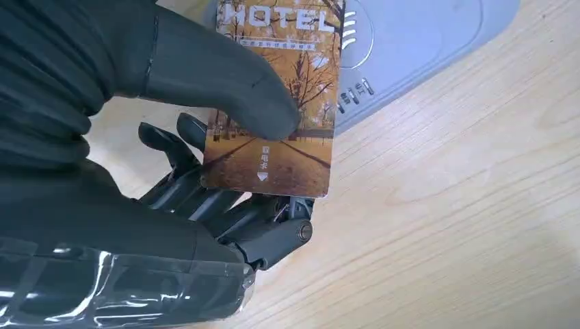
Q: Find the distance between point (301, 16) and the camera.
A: 0.121 m.
